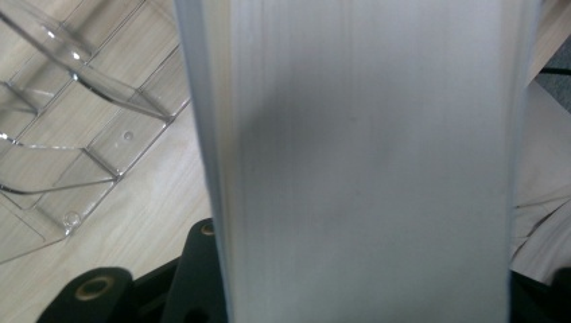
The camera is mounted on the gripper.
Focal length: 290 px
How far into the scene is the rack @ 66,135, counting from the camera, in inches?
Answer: About 11.5in.
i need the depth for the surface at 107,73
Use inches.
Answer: 11.5in, roughly.
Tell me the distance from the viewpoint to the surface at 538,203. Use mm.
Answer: Depth: 382mm.
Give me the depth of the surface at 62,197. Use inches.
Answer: Maybe 11.6in.
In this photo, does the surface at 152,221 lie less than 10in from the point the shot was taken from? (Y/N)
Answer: N
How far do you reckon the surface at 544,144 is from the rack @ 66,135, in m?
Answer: Straight line: 0.583m.
